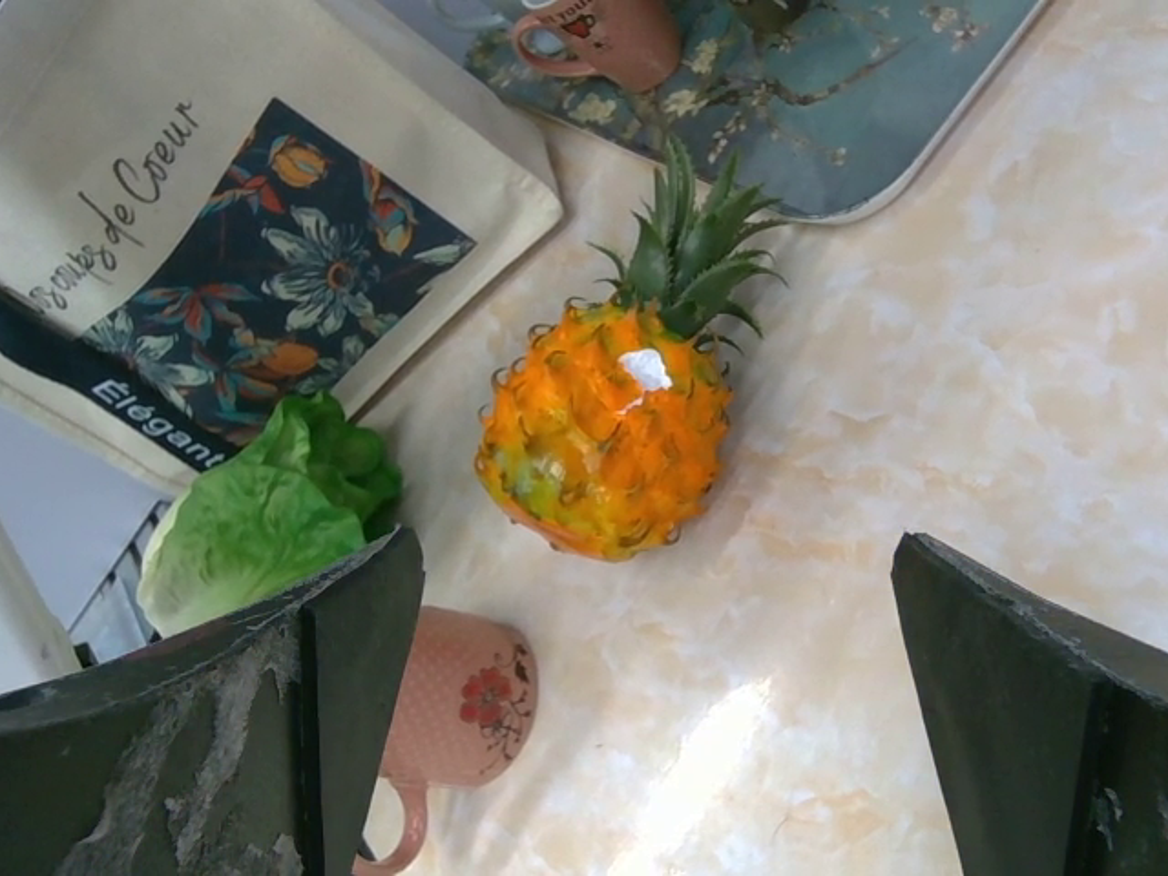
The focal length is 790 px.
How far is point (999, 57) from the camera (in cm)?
36.8
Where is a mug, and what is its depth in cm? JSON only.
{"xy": [632, 50], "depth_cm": 46.7}
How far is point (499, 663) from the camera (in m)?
0.364
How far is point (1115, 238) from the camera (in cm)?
31.0
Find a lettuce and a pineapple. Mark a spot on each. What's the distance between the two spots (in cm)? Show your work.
Lettuce: at (289, 506), depth ≈ 41.5 cm
Pineapple: at (606, 420), depth ≈ 30.0 cm
Gap across the image ≈ 18.3 cm
Depth gap = 41.5 − 30.0 = 11.5 cm
Total distance = √(gap across the image² + depth gap²) = √(18.3² + 11.5²) = 21.6 cm
